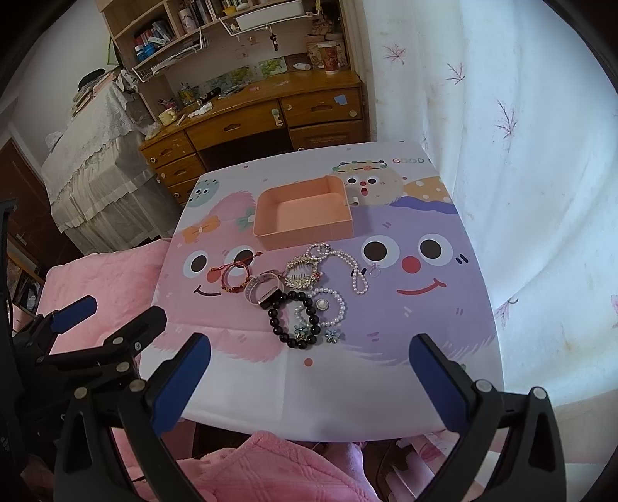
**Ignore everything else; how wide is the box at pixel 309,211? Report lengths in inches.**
roughly 7.4 inches

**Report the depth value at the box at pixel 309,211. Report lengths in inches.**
roughly 18.6 inches

